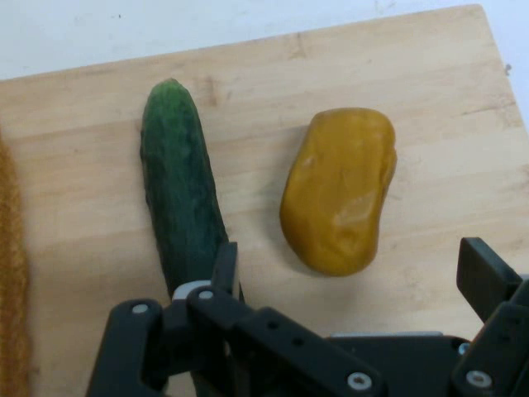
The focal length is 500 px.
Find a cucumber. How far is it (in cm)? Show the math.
Pixel: (180, 192)
Opposite edges: (146, 192), (212, 177)
Size in the image = sqrt((212 - 146)^2 + (192 - 177)^2) = 68 px
Real size ≈ 3.7 cm
Distance from the camera = focal length * real size / size in the image = 500 * 3.7 / 68 = 27.2 cm
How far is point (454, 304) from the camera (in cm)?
27.8
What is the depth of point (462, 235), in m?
0.290
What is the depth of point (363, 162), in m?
0.256
